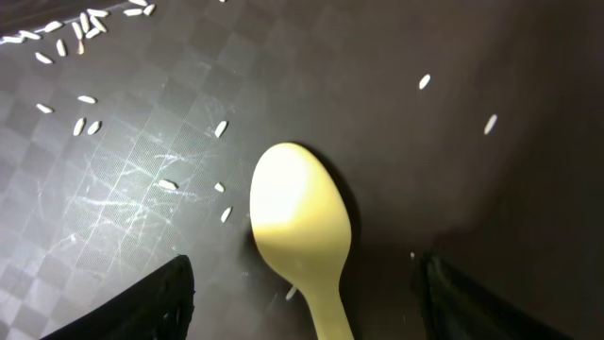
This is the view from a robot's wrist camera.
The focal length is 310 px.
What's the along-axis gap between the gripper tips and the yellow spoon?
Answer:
2.0cm
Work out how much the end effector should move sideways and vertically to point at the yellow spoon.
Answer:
Right 0.1cm and up 0.8cm
